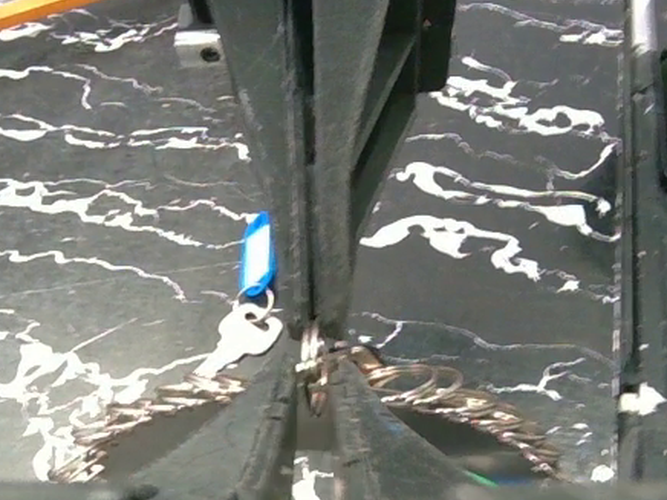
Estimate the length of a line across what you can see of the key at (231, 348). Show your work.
Real size: about 3.8 cm
Edge pixels: (205, 375), (265, 314)
Apparent size = sqrt((265 - 205)^2 + (375 - 314)^2) = 86 px
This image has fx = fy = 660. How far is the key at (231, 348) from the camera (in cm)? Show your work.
Distance from the camera = focal length * real size / apparent size = 660 * 3.8 / 86 = 29.2 cm
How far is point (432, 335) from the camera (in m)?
0.285
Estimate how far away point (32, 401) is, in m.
0.276
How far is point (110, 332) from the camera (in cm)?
29.6
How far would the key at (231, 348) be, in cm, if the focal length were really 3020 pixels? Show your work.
Distance from the camera = focal length * real size / apparent size = 3020 * 3.8 / 86 = 133.4 cm
